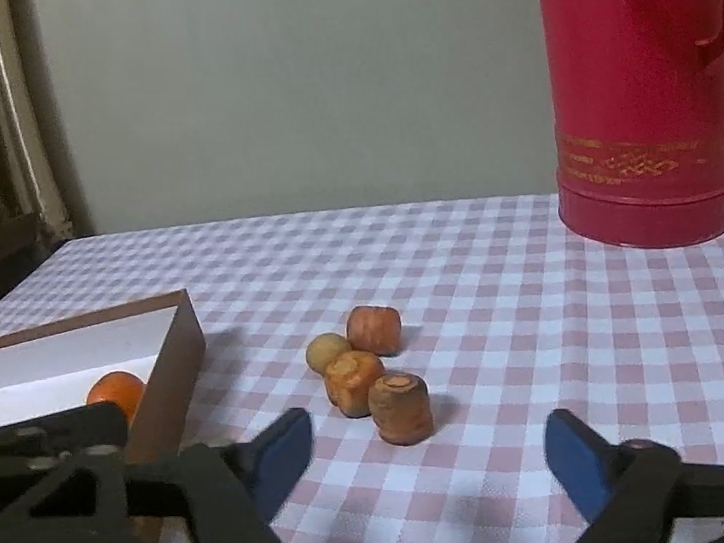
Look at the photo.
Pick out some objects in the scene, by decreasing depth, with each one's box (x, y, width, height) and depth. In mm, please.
1. small round tan ball: [305, 333, 47, 42], 296 mm
2. orange round fruit: [86, 371, 59, 54], 271 mm

